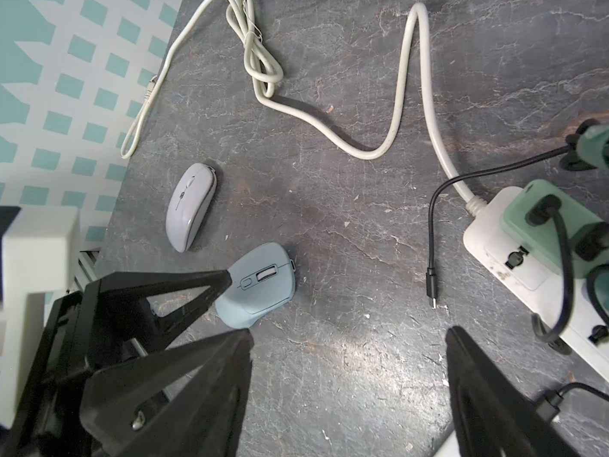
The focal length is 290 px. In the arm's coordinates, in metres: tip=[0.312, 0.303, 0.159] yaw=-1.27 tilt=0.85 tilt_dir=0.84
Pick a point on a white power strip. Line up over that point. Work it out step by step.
White power strip: at (530, 280)
Spot straight below the gripper: (441, 308)
Offset right in the picture ≈ 0.058 m
Offset up in the picture ≈ 0.021 m
Picture right, in the arm's axes = (cos(yaw), sin(yaw)) = (cos(-1.27), sin(-1.27)) = (0.296, -0.955)
Picture up, in the arm's axes = (-sin(yaw), cos(yaw)) = (0.955, 0.296)
Move = offset right × picture right + offset up × picture up = 0.058 × (0.296, -0.955) + 0.021 × (0.955, 0.296) = (0.037, -0.049) m
Target = tip + move = (0.312, 0.303) + (0.037, -0.049) = (0.349, 0.254) m
Distance to move = √(0.037² + (-0.049)²) = 0.061 m
Lined up before the move (within 0.02 m)? 0.061 ≥ 0.02, so no
